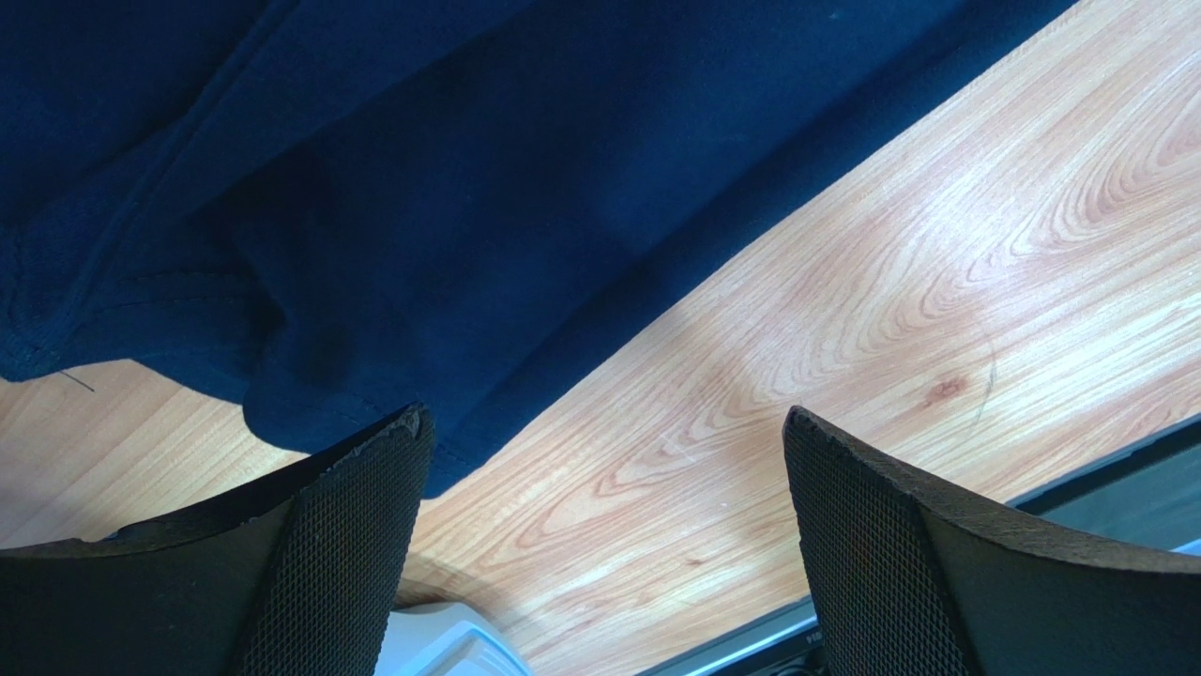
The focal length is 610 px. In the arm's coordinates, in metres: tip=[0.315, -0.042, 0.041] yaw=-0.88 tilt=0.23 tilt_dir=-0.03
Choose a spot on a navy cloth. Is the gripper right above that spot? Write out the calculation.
Navy cloth: pixel (364, 207)
Spot straight below the gripper: (591, 344)
Offset right in the image ≈ -0.051 m
Offset up in the image ≈ 0.047 m
Image right, in the arm's axes = (cos(yaw), sin(yaw)) = (cos(-0.88), sin(-0.88)) = (0.637, -0.771)
Image up, in the arm's axes = (-sin(yaw), cos(yaw)) = (0.771, 0.637)
Move = offset right * image right + offset up * image up = -0.051 * (0.637, -0.771) + 0.047 * (0.771, 0.637) = (0.004, 0.069) m
New position = tip + move = (0.315, -0.042) + (0.004, 0.069) = (0.319, 0.027) m
Length of the move = sqrt(0.004^2 + 0.069^2) = 0.069 m
Lined up (within 0.02 m)? 0.069 >= 0.02, so no
